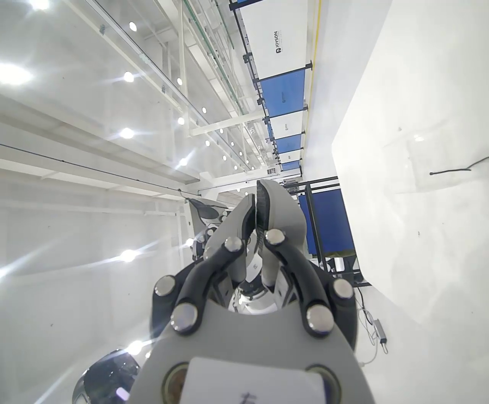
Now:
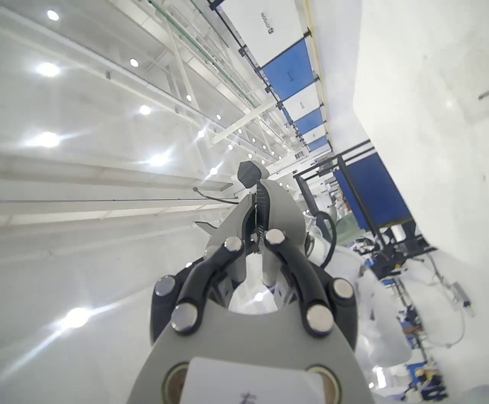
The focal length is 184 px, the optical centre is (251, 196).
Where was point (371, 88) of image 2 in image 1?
[351, 136]
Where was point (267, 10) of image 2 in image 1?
[281, 31]
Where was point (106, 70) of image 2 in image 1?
[102, 23]
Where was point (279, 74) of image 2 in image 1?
[274, 92]
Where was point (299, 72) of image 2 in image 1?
[292, 97]
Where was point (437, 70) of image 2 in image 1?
[407, 143]
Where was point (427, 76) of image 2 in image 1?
[398, 144]
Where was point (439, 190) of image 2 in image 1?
[381, 236]
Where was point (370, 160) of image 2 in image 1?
[333, 194]
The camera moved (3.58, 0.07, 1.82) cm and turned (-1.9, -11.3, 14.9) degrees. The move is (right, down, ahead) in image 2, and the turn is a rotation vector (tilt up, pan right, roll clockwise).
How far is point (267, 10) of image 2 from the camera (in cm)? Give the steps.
Match in image 1: (281, 31)
Lens distortion: too large to triangulate
Depth by eye ≈ 255.3 cm
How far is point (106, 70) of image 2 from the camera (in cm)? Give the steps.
Match in image 1: (102, 23)
Lens distortion: too large to triangulate
Depth by eye ≈ 393.2 cm
